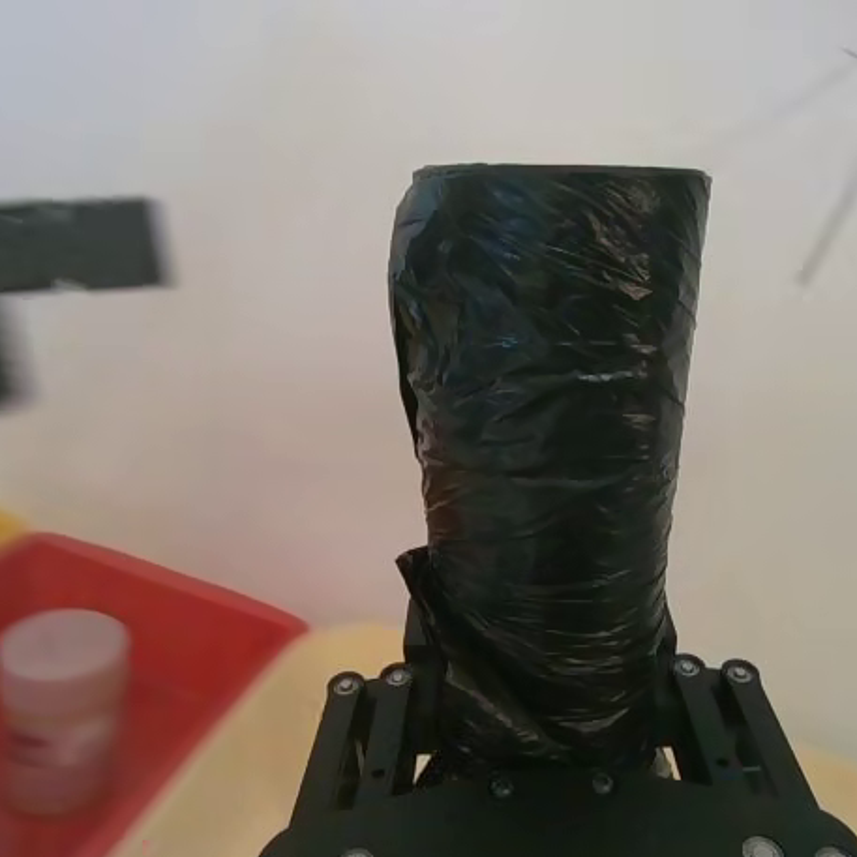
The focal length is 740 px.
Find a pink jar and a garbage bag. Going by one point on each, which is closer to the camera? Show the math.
Pink jar: at (62, 657), depth ≈ 31.9 cm
Garbage bag: at (546, 280), depth ≈ 10.0 cm
Comparison: 10.0 < 31.9
Answer: garbage bag
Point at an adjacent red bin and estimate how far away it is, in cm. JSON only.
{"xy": [205, 638], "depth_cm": 40.9}
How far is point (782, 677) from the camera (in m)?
0.451
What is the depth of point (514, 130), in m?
0.395
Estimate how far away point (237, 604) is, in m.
0.405
